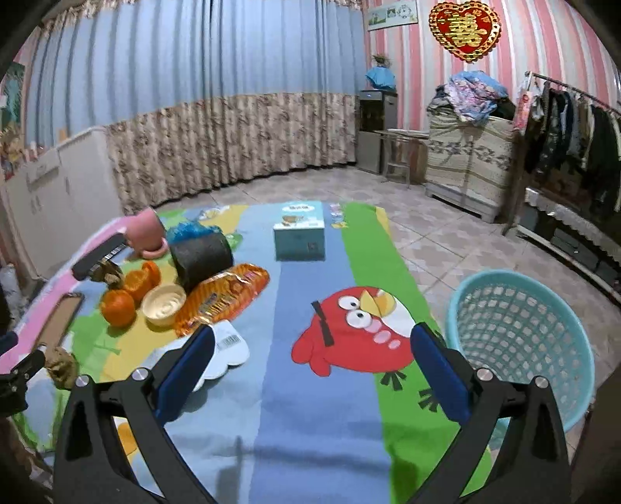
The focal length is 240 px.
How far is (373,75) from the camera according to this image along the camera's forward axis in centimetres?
212.4

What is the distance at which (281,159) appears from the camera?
8.326 feet

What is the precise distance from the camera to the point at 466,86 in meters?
1.230

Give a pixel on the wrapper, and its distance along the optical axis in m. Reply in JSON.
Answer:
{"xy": [221, 298], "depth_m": 0.267}

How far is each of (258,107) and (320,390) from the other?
2580 mm

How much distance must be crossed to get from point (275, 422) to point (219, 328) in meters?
0.113

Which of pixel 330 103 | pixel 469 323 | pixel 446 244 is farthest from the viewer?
pixel 330 103

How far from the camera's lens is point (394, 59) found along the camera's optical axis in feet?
6.601

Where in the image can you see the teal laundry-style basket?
(520, 341)

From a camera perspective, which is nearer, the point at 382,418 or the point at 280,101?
the point at 382,418

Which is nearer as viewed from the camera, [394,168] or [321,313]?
[321,313]

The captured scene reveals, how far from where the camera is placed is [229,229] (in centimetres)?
42.2

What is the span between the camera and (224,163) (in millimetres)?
2197

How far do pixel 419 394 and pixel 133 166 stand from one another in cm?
247.7

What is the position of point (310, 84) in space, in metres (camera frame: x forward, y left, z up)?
(2.204, 0.006, 1.916)

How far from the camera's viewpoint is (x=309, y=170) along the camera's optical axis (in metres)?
2.803

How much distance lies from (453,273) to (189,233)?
1175 mm

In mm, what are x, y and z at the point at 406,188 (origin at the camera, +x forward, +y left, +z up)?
(2205, -961, 666)

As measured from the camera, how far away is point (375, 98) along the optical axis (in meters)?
2.223
